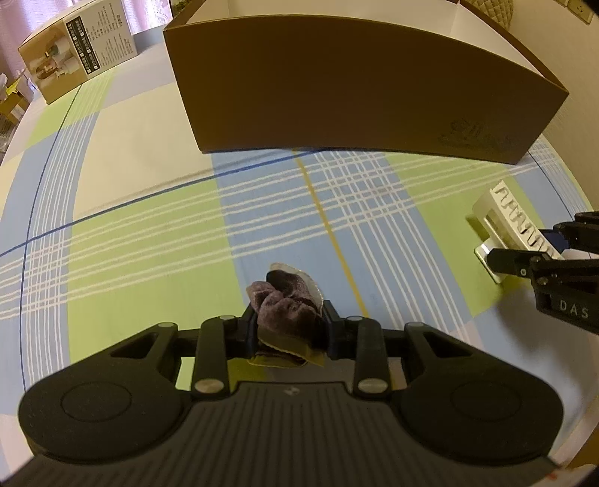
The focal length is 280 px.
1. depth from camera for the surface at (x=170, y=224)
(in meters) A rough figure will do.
about 0.20 m
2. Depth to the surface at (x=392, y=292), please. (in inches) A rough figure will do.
about 7 in
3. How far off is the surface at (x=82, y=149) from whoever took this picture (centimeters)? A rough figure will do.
about 24 cm
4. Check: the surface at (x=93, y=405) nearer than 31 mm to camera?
no
